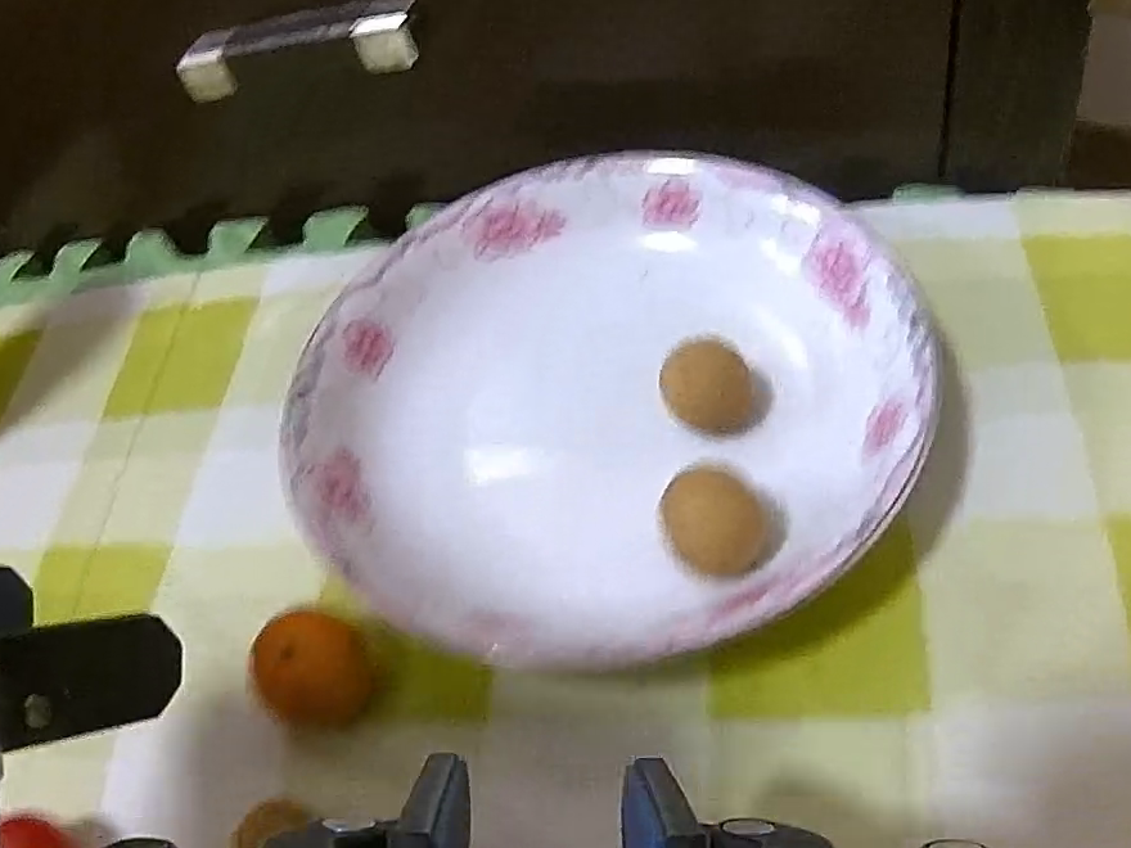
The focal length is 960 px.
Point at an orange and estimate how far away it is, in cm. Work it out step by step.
Position in the image: (309, 666)
Edges: (249, 668), (373, 668)
Apparent size = 373 - 249 = 124 px
Real size: about 3.3 cm
Distance = focal length * real size / apparent size = 960 * 3.3 / 124 = 25.5 cm
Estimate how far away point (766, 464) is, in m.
0.26
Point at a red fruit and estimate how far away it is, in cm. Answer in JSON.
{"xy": [22, 846], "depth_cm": 22.0}
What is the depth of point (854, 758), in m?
0.22
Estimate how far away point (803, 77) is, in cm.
29.5
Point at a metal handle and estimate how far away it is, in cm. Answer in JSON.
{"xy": [379, 28], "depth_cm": 28.7}
